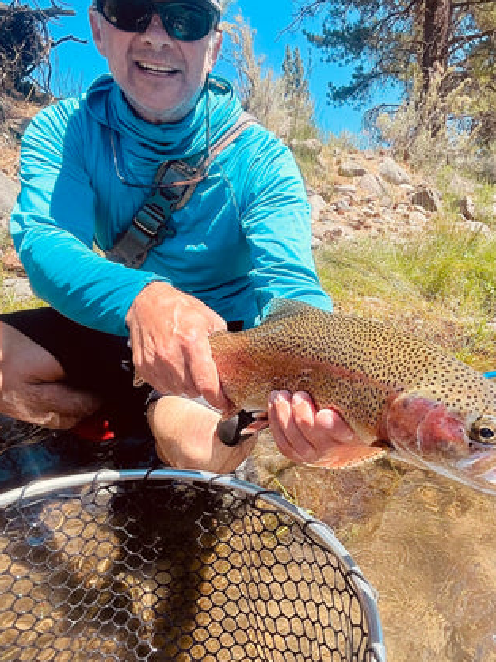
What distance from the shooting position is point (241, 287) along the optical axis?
292cm

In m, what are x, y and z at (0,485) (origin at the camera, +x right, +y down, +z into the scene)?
(-1.34, 0.86, 2.77)

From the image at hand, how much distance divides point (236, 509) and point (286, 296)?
3.11ft

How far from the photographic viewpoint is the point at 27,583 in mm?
2127

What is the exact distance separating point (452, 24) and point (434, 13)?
1124 mm

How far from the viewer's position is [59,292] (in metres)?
2.19

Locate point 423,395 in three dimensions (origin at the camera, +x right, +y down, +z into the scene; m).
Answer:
(0.55, 0.20, 1.48)

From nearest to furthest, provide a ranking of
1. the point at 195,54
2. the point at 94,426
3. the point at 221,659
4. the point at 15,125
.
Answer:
the point at 221,659 < the point at 195,54 < the point at 94,426 < the point at 15,125

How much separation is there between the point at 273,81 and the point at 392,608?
1166cm

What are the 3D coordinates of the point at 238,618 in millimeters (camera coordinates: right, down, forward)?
(-33, 1257, 2081)

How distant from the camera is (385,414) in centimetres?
155

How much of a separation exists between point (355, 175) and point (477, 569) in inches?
377

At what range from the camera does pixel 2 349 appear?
274 centimetres

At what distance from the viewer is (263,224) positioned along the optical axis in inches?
94.9

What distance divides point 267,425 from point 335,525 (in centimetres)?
89

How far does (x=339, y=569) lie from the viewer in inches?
58.8

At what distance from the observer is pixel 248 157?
2.67 metres

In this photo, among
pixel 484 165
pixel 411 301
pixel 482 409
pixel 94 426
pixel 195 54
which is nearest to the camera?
pixel 482 409

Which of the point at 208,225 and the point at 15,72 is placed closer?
the point at 208,225

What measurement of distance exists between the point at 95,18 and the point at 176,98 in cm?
60

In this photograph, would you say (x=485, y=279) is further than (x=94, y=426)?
Yes

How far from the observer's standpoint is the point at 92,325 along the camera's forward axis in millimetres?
2181

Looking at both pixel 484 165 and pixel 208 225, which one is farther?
pixel 484 165
